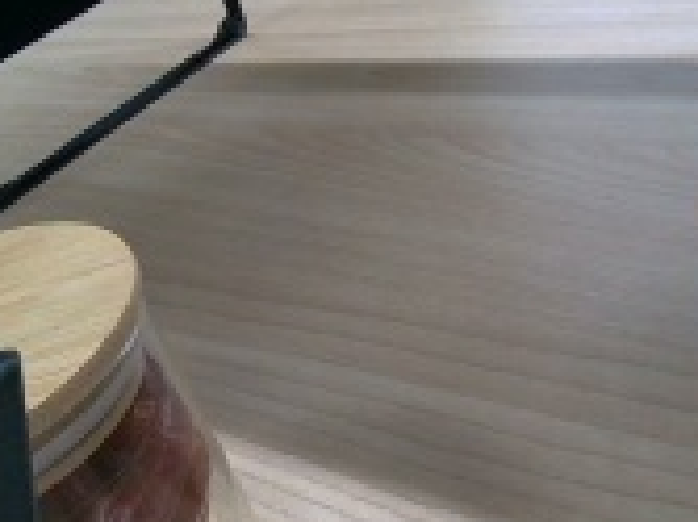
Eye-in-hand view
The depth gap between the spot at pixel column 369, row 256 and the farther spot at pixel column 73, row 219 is nine centimetres.
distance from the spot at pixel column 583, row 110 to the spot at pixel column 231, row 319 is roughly fifteen centimetres
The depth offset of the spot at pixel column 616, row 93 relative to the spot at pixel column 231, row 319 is five centimetres.
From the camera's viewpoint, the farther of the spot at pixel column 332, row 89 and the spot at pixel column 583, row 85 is the spot at pixel column 332, row 89.
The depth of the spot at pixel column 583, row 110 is thirty-four centimetres.
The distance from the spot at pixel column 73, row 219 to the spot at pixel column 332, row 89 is thirteen centimetres.
